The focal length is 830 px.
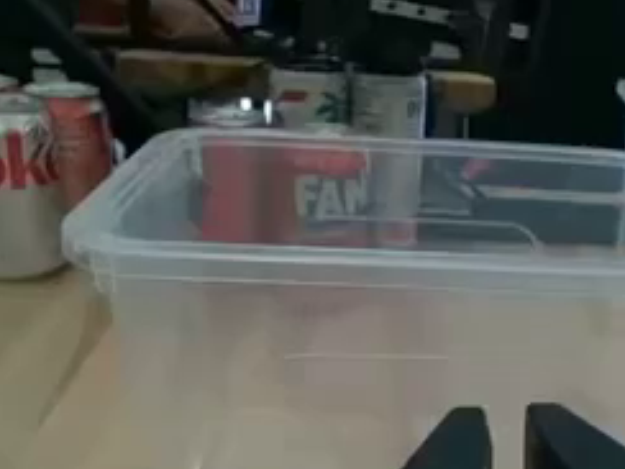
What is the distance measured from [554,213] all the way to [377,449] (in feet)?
0.581

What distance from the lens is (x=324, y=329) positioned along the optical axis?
0.259m

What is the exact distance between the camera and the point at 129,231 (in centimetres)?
30.1

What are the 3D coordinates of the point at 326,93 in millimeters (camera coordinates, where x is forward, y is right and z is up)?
(589, 12, 95)

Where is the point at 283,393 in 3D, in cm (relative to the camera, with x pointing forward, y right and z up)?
(27.2, -0.9, -5.2)

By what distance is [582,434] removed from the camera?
0.090 metres

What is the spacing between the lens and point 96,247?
25.2 centimetres

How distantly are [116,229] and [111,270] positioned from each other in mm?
33

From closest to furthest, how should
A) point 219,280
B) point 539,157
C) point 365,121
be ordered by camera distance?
point 219,280 → point 539,157 → point 365,121

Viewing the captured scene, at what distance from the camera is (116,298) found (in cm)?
26.0

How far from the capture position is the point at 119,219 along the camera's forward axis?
0.951 ft

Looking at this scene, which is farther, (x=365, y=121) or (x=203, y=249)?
(x=365, y=121)

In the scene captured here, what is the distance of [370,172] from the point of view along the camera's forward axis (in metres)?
0.412

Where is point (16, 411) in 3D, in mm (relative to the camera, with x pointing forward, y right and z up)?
(467, -156, -96)

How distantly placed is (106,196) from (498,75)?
34.0cm

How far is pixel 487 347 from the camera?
0.254 metres

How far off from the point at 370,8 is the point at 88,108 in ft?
0.800

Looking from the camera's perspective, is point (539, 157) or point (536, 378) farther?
point (539, 157)

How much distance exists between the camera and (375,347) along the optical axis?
259 mm

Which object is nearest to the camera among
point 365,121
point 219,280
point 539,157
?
point 219,280

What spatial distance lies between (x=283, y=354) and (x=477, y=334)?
6.1 cm

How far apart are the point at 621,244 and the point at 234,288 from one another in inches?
8.76
